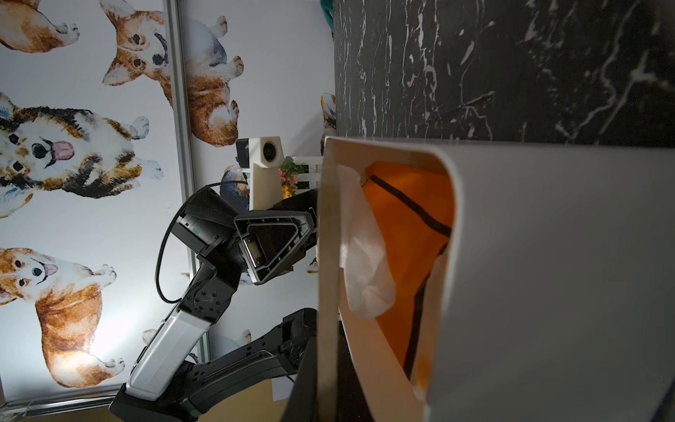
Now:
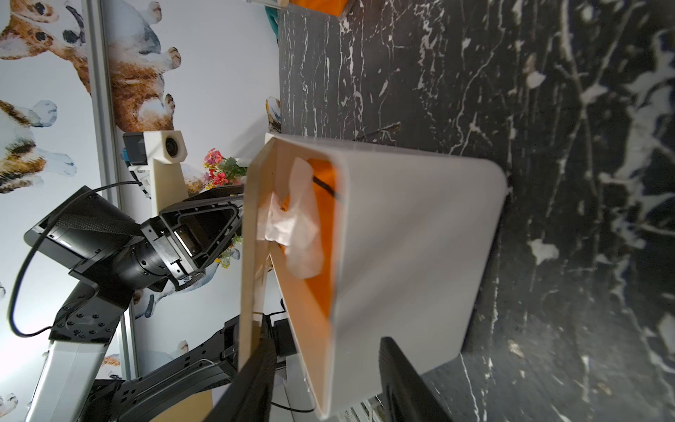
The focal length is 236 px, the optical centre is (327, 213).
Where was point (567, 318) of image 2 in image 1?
out of view
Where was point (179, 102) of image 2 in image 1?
[242, 107]
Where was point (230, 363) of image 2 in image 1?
[287, 358]
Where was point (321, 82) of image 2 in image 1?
[382, 65]
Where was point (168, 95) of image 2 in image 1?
[233, 101]
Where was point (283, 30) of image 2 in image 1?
[338, 21]
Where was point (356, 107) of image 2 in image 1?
[427, 85]
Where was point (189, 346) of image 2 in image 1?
[251, 336]
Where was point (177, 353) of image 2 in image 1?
[241, 341]
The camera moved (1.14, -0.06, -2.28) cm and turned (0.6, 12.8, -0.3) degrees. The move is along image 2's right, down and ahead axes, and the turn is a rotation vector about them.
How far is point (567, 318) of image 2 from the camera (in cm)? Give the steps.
In image 1: out of view, so can't triangulate
Depth by eye ≈ 10.2 cm
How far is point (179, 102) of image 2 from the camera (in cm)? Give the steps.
In image 1: (242, 107)
Lens distortion: small, but non-square pixels can throw off triangulation
Depth by eye ≈ 62.1 cm
